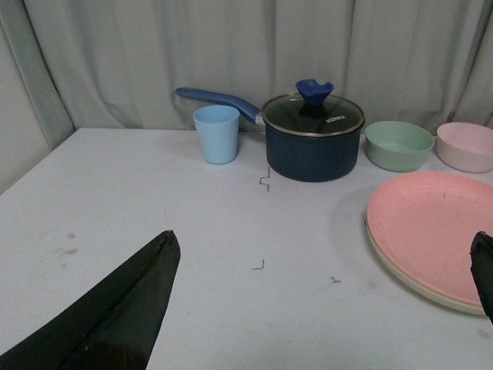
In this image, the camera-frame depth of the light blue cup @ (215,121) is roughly 62.9 cm.
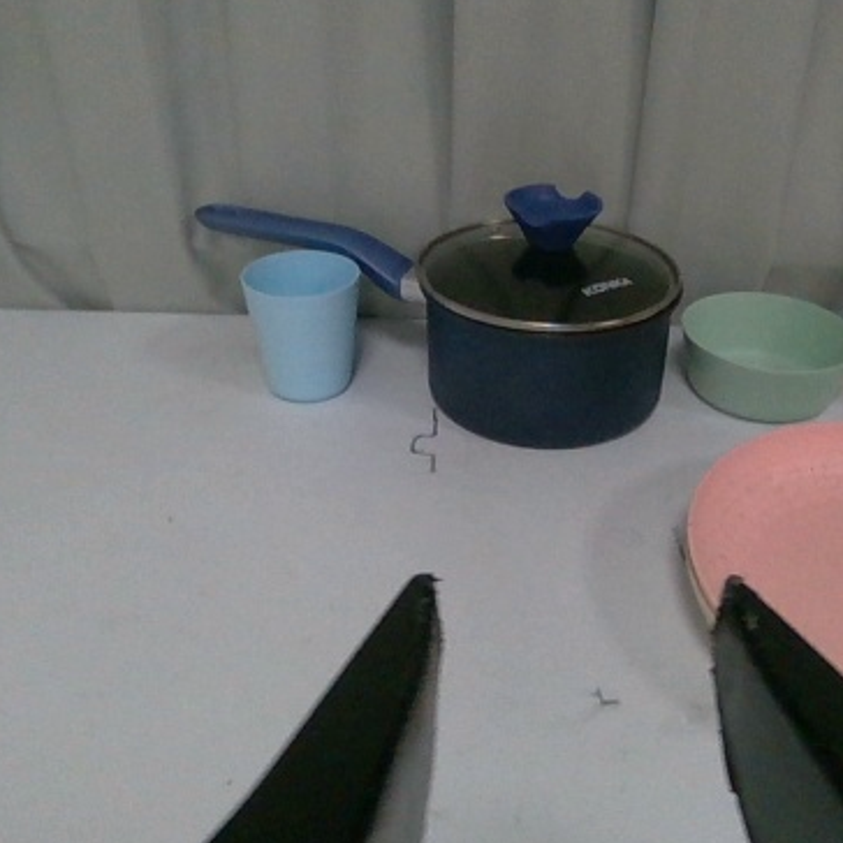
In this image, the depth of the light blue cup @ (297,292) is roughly 62.9 cm.
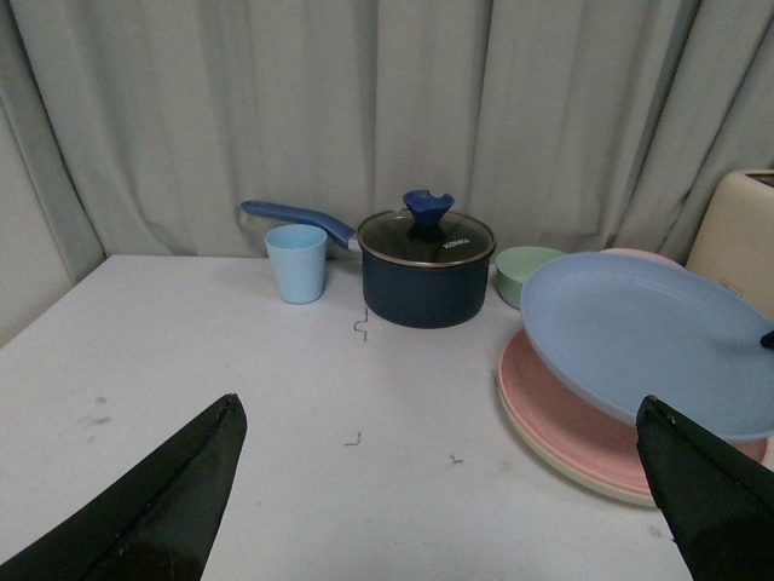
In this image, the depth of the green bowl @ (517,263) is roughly 67.0 cm.
